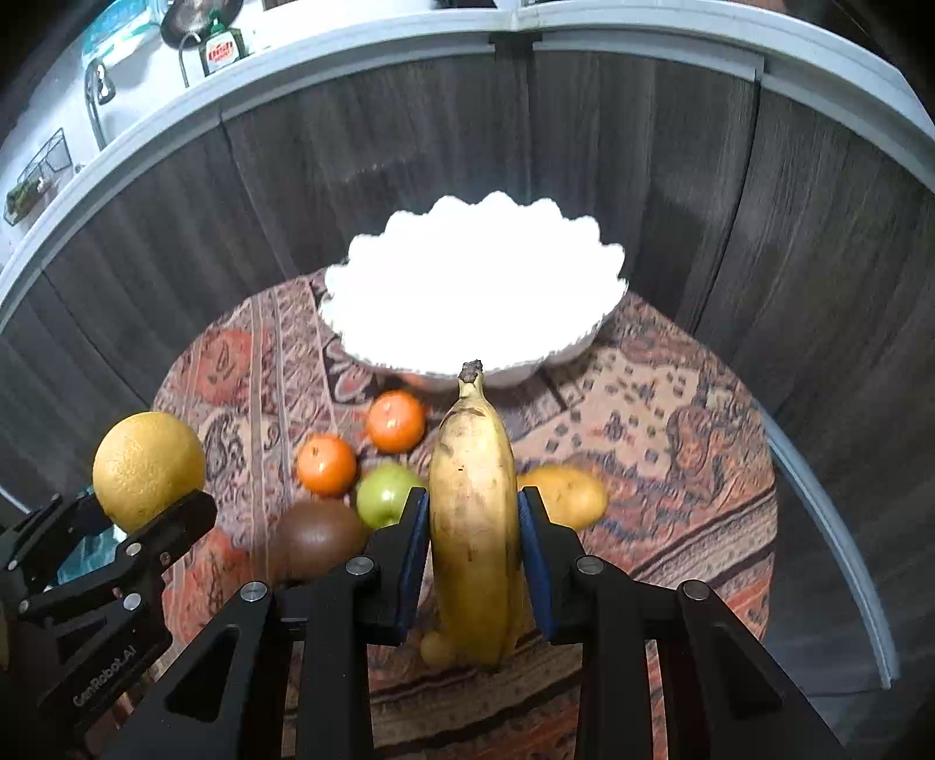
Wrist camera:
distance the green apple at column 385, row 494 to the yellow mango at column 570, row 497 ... 11 cm.
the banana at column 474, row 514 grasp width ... 3 cm.
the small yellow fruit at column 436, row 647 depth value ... 17 cm.
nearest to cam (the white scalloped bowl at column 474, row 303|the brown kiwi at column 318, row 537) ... The brown kiwi.
